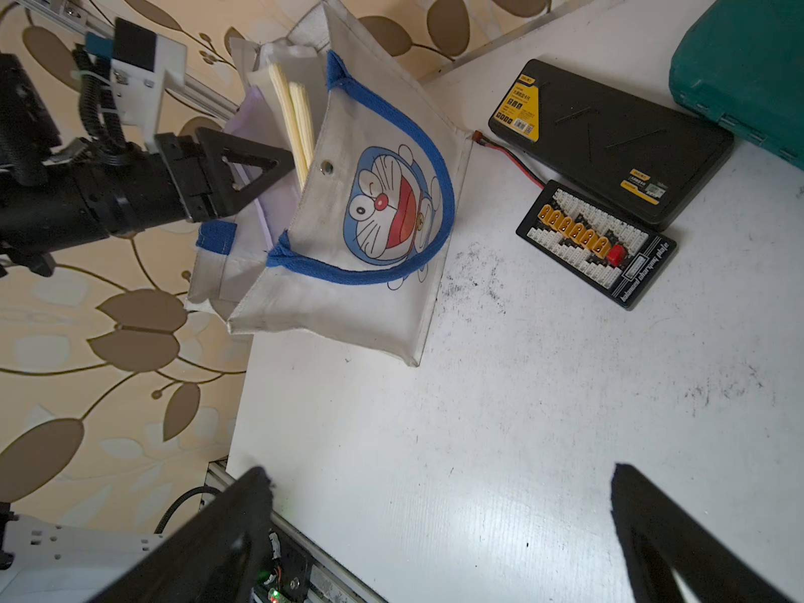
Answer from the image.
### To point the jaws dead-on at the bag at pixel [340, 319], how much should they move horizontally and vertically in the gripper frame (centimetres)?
10.5 centimetres to the left, 9.8 centimetres down

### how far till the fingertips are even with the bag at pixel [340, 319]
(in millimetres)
255 millimetres

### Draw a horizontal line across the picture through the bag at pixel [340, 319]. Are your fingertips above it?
no

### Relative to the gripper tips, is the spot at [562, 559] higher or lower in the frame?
lower

